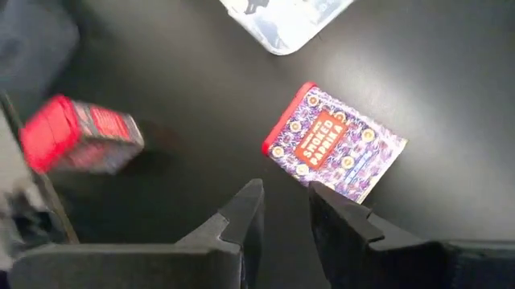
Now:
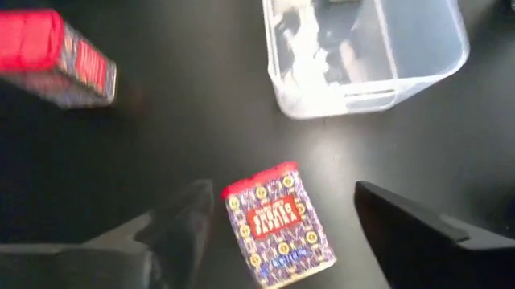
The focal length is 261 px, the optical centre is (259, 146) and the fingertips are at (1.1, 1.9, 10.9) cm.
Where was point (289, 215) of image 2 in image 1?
[333, 129]
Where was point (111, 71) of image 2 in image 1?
[129, 120]
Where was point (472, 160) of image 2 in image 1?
out of view
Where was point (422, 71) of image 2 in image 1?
out of view
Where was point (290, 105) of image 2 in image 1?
[277, 41]
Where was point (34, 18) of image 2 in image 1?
[49, 111]
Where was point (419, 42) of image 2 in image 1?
out of view
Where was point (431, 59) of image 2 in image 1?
out of view
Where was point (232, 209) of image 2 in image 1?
[279, 157]
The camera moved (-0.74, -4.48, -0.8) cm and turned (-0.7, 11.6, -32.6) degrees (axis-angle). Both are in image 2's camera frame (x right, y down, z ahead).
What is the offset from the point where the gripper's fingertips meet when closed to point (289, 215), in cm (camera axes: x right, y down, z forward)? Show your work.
In image 1: (333, 129)
Lens distortion: small
Without the rotation = (333, 129) rotated by (0.7, -11.6, 32.6) degrees = (279, 153)
Shift in y = 153 - 215 = -62 px
Pixels from centre = 153 - 146 = 7 px
Depth = (focal length * move down - pixels from centre * move ahead) / shift = (261 * (-4.48) - 7 * (-0.8)) / (-62) = (-1169.28 - (-5.6)) / (-62) = -1163.68 / (-62) = 18.8 cm
Right of the camera = (x - centre x) * depth / focal length = (289 - 259) * 18.8 / 261 = 2.2 cm
Down from the camera = (y - centre y) * depth / focal length = (215 - 146) * 18.8 / 261 = 5.0 cm
From the fingertips = (right, down, depth) - fingertips = (2.2, 5.0, 18.8) - (1.1, 1.9, 10.9) = (1.1, 3.1, 7.9) cm
Between the fingers? no
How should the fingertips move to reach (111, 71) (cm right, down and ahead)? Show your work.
In image 1: (129, 120)
Lens distortion: small
Without the rotation = (129, 120) rotated by (0.7, -11.6, 32.6) degrees = (99, 23)
Shift in y = 23 - 71 = -48 px
Pixels from centre = 23 - 146 = -123 px
Depth = (focal length * move down - pixels from centre * move ahead) / shift = (261 * (-4.48) - (-123) * (-0.8)) / (-48) = (-1169.28 - 98.4) / (-48) = -1267.68 / (-48) = 26.4 cm
Right of the camera ~ -15.1 cm
Down from the camera ~ -7.8 cm
From the fingertips = (right, down, depth) - fingertips = (-15.1, -7.8, 26.4) - (1.1, 1.9, 10.9) = (-16.2, -9.7, 15.5) cm
Between the fingers? no
